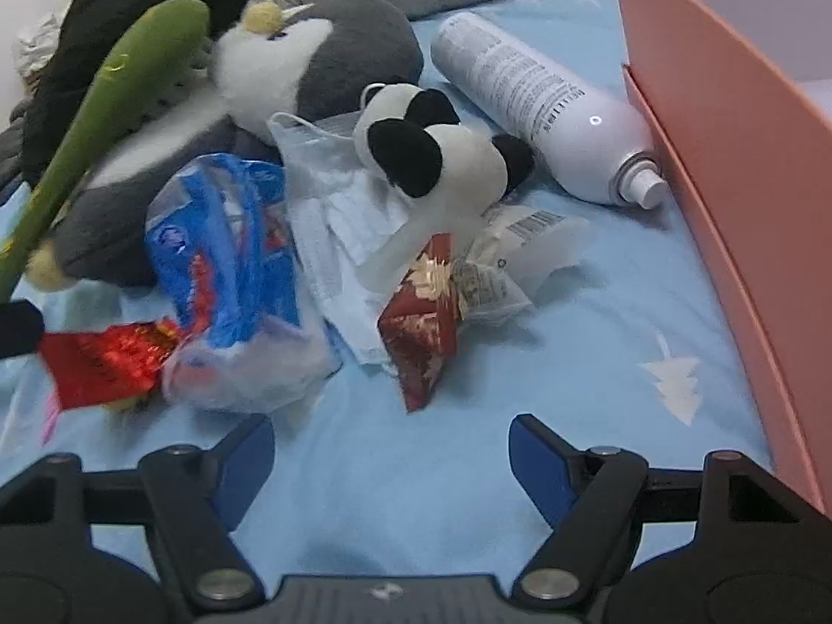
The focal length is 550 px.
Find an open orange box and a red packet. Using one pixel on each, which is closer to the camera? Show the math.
Open orange box: pixel (754, 130), depth ≈ 14.0 cm
Red packet: pixel (421, 324), depth ≈ 21.8 cm
Depths: 14.0 < 21.8
Closer to the camera: open orange box
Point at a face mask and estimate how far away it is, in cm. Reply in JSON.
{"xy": [335, 204], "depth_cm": 33.1}
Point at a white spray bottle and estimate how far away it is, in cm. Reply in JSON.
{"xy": [537, 100], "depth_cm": 28.2}
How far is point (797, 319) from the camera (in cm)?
13.3
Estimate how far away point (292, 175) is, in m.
0.320
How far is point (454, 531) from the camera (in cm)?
18.6
